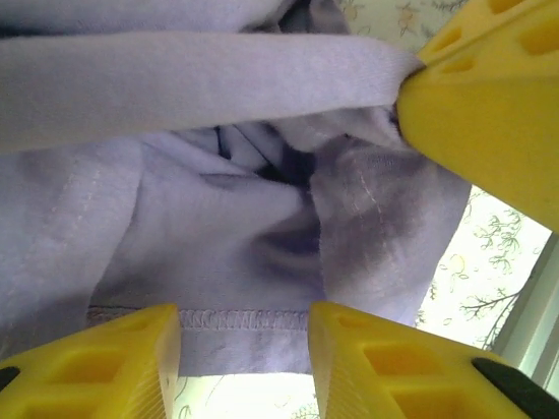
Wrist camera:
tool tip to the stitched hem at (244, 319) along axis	3 cm
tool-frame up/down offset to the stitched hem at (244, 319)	3 cm down
